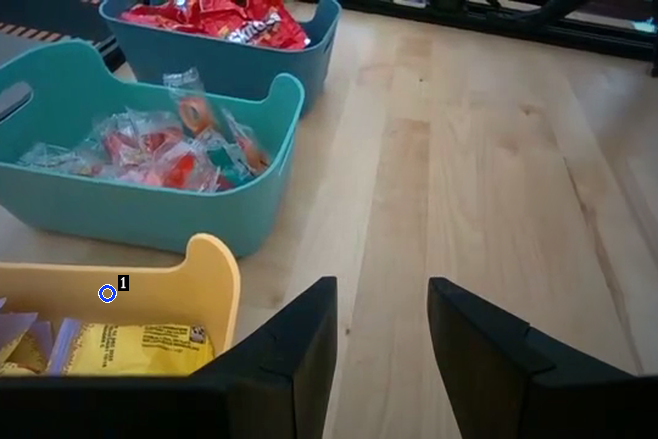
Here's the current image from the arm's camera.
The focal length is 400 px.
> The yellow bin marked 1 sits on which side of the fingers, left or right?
left
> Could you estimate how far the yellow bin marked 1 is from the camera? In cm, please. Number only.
20.6
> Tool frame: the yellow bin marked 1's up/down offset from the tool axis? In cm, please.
down by 4.9
